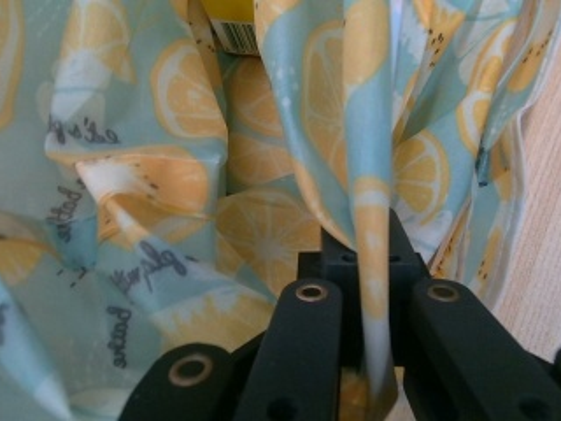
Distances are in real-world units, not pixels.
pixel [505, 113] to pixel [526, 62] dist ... 0.027 m
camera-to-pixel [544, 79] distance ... 0.141 m
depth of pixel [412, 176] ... 0.115 m
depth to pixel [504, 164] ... 0.128 m
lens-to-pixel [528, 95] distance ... 0.137 m
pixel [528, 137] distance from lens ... 0.136 m
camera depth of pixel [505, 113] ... 0.132 m
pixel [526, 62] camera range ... 0.139 m
